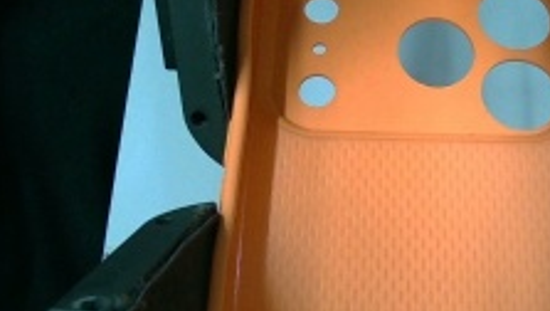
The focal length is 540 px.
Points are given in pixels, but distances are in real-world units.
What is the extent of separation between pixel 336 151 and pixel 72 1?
264 mm

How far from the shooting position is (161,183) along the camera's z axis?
0.683 feet

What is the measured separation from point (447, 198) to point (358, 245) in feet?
0.058

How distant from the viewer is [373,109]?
0.324 ft

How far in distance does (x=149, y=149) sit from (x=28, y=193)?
0.311ft

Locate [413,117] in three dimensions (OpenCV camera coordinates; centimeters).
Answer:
(2.6, -0.7, 9.7)

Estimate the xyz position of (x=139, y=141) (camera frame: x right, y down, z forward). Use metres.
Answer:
(-0.050, -0.005, 0.216)

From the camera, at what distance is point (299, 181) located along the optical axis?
0.096 meters

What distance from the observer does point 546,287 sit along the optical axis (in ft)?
0.269

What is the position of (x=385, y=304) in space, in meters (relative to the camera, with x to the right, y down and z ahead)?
(0.018, 0.025, 0.086)

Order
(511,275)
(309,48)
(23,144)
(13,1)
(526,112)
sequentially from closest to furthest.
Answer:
(511,275)
(309,48)
(526,112)
(23,144)
(13,1)

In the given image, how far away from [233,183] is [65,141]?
0.708ft

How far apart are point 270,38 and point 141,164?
0.396 feet

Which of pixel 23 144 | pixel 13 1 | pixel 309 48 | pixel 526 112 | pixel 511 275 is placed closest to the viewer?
pixel 511 275

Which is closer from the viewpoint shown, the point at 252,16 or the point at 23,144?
the point at 252,16

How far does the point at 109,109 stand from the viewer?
0.289m

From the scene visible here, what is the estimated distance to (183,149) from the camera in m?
0.212

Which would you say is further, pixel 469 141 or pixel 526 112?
pixel 526 112

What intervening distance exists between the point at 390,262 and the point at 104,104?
231mm

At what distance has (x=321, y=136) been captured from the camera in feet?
0.324

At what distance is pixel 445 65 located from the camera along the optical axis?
0.206m

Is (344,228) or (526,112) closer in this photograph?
(344,228)

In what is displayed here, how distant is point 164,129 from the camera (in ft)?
0.711
